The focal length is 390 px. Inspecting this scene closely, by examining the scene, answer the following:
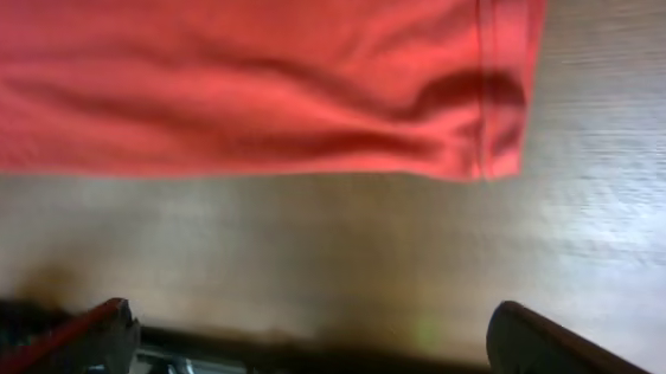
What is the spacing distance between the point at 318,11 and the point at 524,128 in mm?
116

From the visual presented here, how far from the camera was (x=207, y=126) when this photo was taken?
9.25 inches

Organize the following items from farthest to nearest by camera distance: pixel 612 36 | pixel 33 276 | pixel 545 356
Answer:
pixel 33 276
pixel 612 36
pixel 545 356

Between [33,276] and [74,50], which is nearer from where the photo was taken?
[74,50]

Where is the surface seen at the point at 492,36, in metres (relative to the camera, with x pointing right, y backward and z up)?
(0.071, -0.173, 0.067)

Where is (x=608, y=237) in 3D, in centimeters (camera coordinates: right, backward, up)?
(14.6, -21.1, -2.7)

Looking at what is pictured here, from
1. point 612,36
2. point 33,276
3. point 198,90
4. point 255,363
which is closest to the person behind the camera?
point 612,36

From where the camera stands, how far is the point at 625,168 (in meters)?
0.19

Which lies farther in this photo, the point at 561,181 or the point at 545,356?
the point at 561,181

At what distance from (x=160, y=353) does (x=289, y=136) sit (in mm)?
273

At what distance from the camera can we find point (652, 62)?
167 millimetres

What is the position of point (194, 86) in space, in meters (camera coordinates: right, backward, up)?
(-0.083, -0.224, 0.060)

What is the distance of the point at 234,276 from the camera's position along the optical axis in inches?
11.90

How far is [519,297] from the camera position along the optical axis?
0.24 meters

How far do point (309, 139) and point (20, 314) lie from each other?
0.45 m

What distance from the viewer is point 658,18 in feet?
0.52

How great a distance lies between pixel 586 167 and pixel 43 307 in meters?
0.52

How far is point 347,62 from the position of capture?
0.636ft

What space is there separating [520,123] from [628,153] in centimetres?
5.1

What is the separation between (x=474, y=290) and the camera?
251 mm

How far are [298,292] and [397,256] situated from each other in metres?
0.09

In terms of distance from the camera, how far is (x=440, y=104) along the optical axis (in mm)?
192

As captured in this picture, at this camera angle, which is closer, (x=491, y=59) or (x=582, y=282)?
(x=491, y=59)
